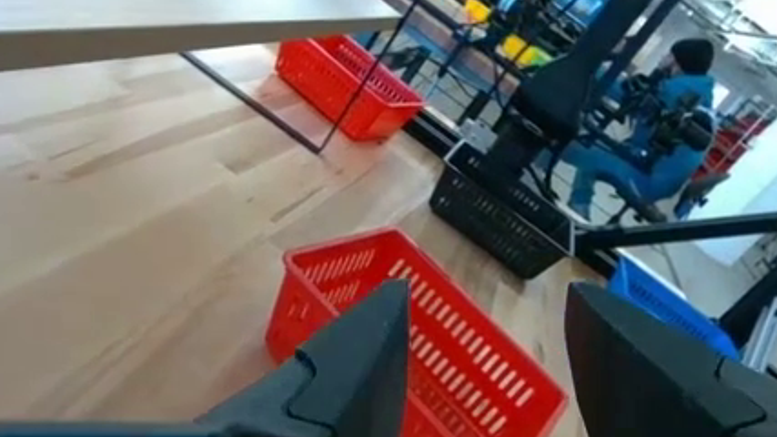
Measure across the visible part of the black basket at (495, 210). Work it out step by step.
Physical size: about 14.6 cm
Edges: (443, 175), (561, 257)
Apparent size = sqrt((561 - 443)^2 + (257 - 175)^2) = 144 px
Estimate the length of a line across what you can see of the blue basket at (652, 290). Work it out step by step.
Physical size: about 15.3 cm
Edges: (615, 272), (732, 343)
Apparent size = sqrt((732 - 615)^2 + (343 - 272)^2) = 137 px
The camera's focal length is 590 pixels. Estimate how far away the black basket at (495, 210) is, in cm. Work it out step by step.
Distance = focal length * physical size / apparent size = 590 * 14.6 / 144 = 59.8 cm
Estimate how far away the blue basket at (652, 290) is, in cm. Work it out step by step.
Distance = focal length * physical size / apparent size = 590 * 15.3 / 137 = 65.9 cm
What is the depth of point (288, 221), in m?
0.432
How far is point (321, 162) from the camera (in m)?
0.540
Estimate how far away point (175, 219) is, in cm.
36.0
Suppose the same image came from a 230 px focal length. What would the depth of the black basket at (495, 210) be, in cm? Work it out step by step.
Distance = focal length * physical size / apparent size = 230 * 14.6 / 144 = 23.3 cm
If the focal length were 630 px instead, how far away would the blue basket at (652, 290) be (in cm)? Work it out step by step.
Distance = focal length * physical size / apparent size = 630 * 15.3 / 137 = 70.4 cm
